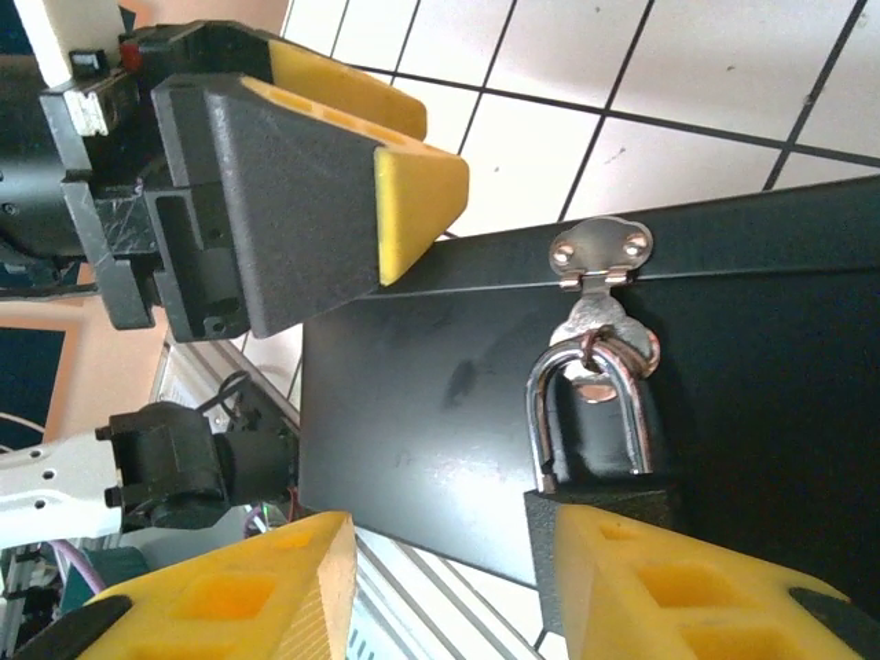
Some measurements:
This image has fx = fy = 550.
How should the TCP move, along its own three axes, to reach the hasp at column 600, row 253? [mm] right by 31, up by 37, forward by 41
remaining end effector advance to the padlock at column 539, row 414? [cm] 3.0
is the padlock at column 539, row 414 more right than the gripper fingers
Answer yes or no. yes
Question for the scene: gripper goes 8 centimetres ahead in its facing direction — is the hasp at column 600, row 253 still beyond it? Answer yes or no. no
